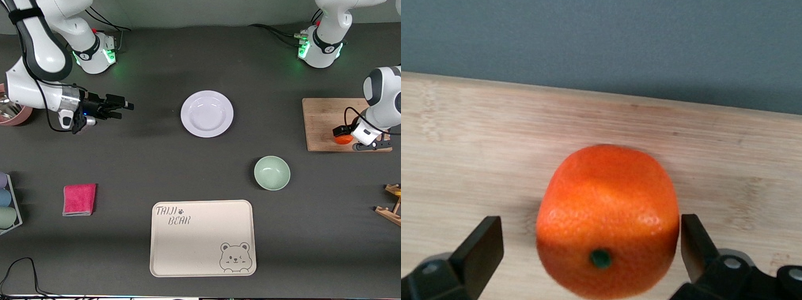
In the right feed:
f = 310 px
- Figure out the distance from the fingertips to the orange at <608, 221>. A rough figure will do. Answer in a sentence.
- Measured at the fingertips, my distance to the orange at <608, 221> is 2 inches.
